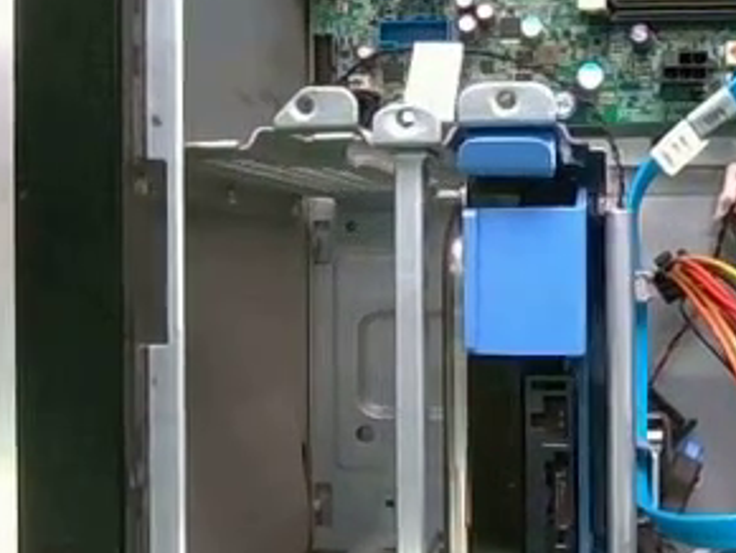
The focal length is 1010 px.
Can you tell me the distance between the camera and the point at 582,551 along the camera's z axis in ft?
0.600

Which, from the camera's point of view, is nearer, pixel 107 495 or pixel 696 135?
pixel 107 495

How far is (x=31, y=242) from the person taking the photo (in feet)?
0.594

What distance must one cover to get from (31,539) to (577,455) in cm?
9.6

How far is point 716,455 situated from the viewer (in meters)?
0.318

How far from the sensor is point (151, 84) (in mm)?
183

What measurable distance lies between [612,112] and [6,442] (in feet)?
0.800

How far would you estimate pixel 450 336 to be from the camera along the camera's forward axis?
189mm

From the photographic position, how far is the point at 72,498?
0.180m

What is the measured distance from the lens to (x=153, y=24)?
0.183 m

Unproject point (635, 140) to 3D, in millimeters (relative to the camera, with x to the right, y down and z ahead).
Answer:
(87, -44, 318)

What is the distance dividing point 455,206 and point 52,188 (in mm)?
71

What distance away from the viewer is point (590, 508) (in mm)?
184

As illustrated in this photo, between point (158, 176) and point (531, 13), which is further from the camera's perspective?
point (531, 13)

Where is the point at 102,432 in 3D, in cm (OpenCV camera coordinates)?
(-4.4, 2.6, 17.9)

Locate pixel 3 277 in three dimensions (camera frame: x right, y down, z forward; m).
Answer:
(-0.128, 0.000, 0.380)

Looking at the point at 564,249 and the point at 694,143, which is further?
the point at 694,143

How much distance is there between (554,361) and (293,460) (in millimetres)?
158

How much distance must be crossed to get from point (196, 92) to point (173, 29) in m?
0.068

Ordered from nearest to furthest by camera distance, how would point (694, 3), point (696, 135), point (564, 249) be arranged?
point (564, 249)
point (696, 135)
point (694, 3)

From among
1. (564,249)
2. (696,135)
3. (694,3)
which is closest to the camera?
(564,249)

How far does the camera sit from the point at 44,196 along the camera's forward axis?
0.180 meters

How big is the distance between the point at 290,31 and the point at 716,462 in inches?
7.67
